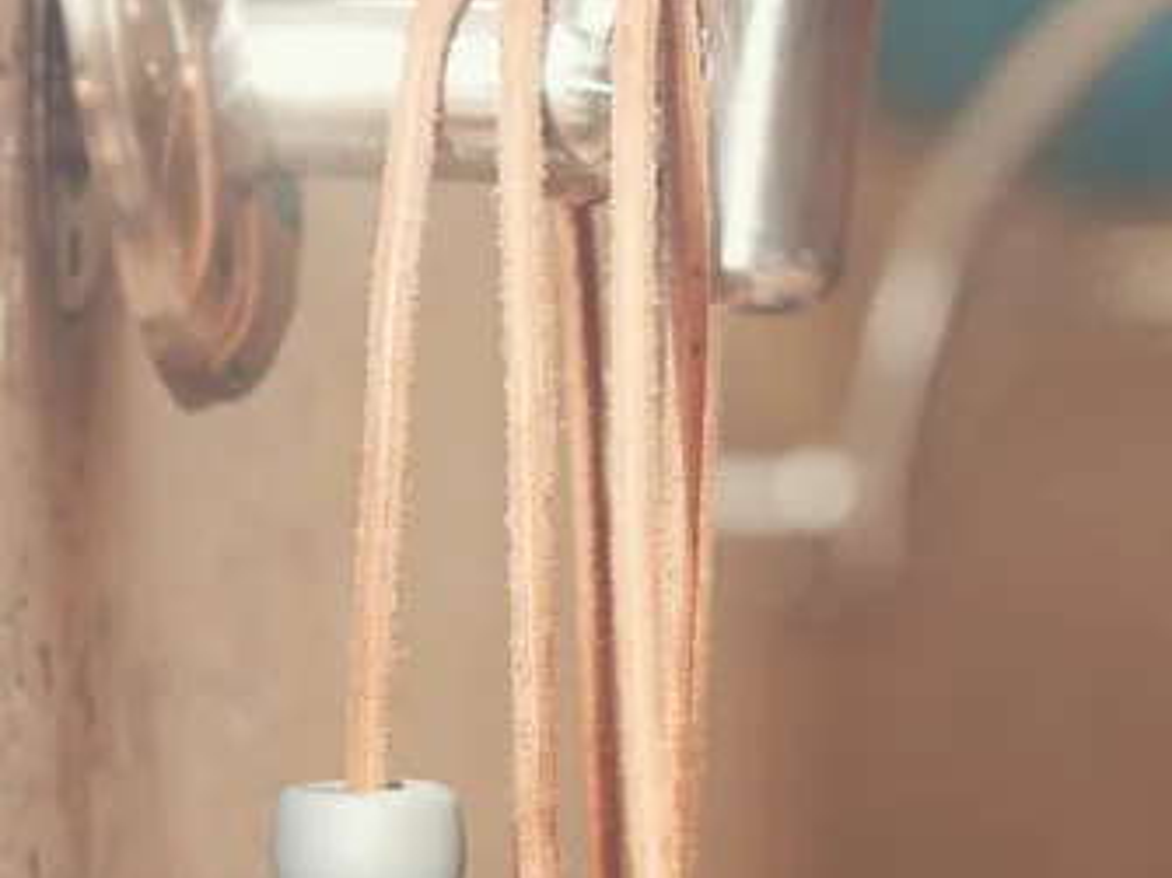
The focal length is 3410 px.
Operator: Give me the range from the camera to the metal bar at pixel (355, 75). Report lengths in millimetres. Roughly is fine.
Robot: 582 millimeters.
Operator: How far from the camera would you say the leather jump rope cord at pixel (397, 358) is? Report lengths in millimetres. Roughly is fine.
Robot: 534 millimeters.
